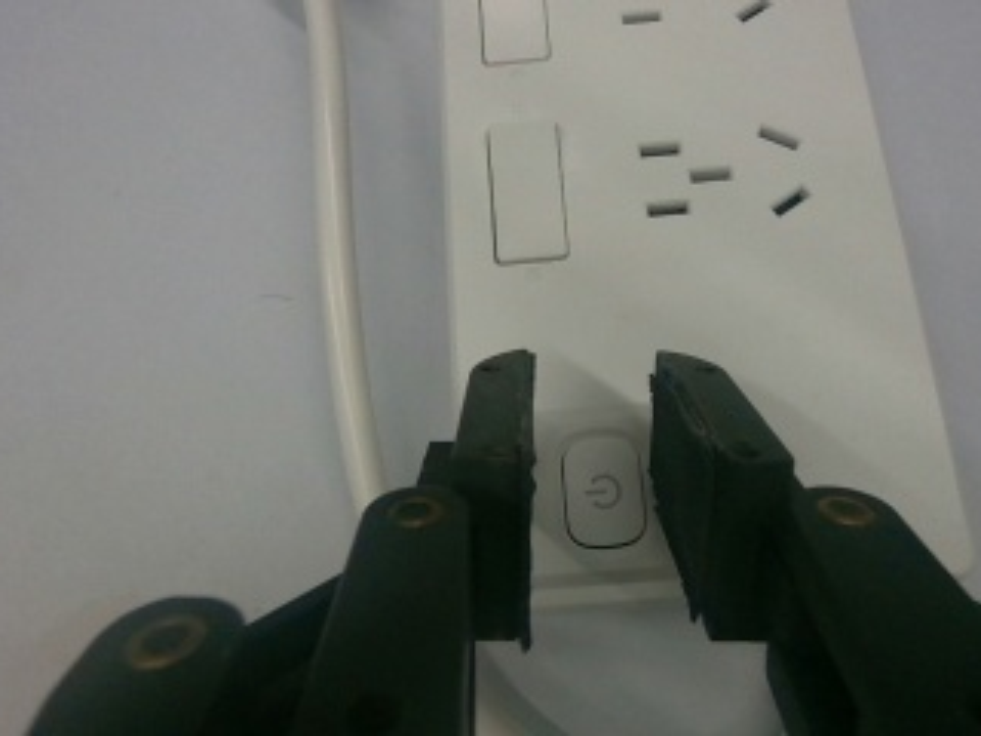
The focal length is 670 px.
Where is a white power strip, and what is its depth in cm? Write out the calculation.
Position in the image: (672, 219)
Opposite edges: (454, 307), (906, 269)
Span in the image = sqrt((906 - 454)^2 + (307 - 269)^2) = 454 px
Real span ≈ 8.2 cm
Depth = focal length * real span / span in the image = 670 * 8.2 / 454 = 12.1 cm
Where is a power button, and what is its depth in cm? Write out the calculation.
Position in the image: (602, 458)
Opposite edges: (599, 433), (607, 546)
Span in the image = sqrt((607 - 599)^2 + (546 - 433)^2) = 113 px
Real span ≈ 1.9 cm
Depth = focal length * real span / span in the image = 670 * 1.9 / 113 = 11.3 cm
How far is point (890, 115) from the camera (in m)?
0.155
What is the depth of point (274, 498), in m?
0.141
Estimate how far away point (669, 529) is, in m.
0.100
